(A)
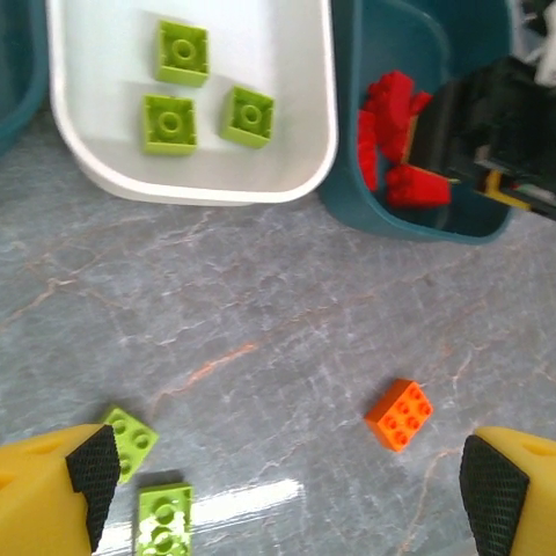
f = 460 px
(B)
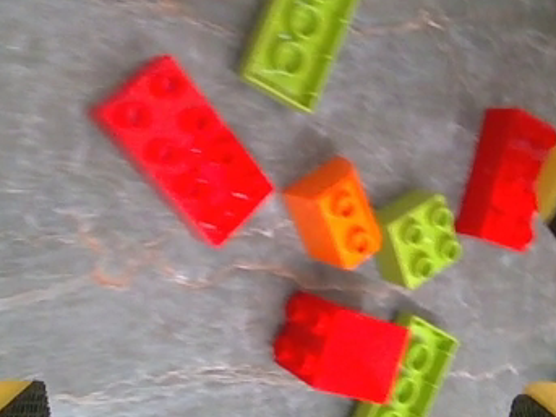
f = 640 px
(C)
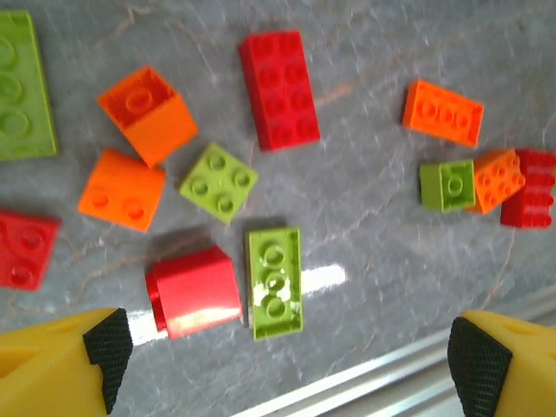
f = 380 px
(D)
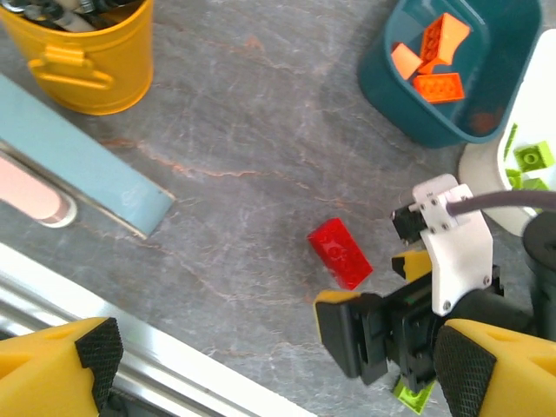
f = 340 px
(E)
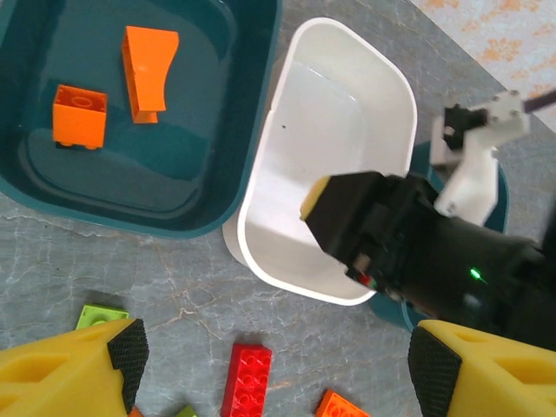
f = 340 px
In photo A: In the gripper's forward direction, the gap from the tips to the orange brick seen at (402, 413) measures 8.0 inches.
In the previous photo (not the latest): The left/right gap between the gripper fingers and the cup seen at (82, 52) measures 4.4 inches left.
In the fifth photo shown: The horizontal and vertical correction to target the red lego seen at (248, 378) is 1.0 inches left and 7.4 inches down.
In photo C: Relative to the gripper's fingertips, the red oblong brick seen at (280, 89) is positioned 0.2 inches left, 1.1 inches up and 5.7 inches forward.
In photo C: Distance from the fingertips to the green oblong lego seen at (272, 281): 5.4 inches.
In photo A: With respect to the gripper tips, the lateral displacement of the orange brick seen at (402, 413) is 3.4 inches right.
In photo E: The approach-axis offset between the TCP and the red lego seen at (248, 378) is 5.2 inches.
